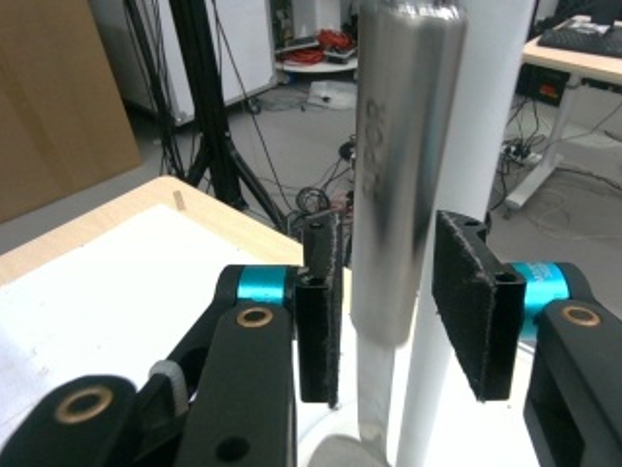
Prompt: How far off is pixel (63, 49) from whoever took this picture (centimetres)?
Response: 170 cm.

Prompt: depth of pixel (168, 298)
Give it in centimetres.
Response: 55 cm.

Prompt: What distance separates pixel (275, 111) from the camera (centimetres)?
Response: 255 cm.

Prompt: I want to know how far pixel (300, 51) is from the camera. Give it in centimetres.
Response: 279 cm.

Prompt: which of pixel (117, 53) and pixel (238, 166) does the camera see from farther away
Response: Pixel (117, 53).

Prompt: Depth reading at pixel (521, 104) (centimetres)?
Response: 247 cm.

